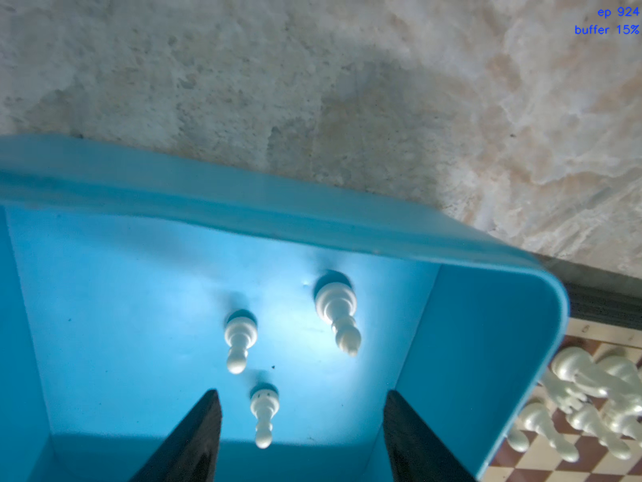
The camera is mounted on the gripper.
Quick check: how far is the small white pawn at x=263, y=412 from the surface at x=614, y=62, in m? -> Measured in 3D, the distance from the small white pawn at x=263, y=412 to the surface at x=614, y=62 is 0.209 metres.
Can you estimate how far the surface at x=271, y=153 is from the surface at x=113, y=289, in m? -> The distance from the surface at x=113, y=289 to the surface at x=271, y=153 is 0.088 metres.
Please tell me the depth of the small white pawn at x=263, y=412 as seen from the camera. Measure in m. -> In this image, the depth of the small white pawn at x=263, y=412 is roughly 0.136 metres.
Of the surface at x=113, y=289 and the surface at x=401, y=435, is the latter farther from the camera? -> No
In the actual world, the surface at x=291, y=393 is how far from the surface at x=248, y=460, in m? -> distance from the surface at x=291, y=393 to the surface at x=248, y=460 is roughly 0.055 metres
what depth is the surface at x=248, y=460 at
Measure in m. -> From the look of it, the surface at x=248, y=460 is 0.159 metres from the camera.
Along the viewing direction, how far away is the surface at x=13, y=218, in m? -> From where the picture was taken, the surface at x=13, y=218 is about 0.095 metres away.
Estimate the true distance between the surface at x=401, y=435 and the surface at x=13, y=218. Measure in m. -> The distance separating the surface at x=401, y=435 and the surface at x=13, y=218 is roughly 0.153 metres.
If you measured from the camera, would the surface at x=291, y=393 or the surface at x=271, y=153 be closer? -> Looking at the surface at x=291, y=393 and the surface at x=271, y=153, what sits nearer the lens is the surface at x=271, y=153.
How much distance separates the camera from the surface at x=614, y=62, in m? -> From the look of it, the surface at x=614, y=62 is 0.118 metres from the camera.
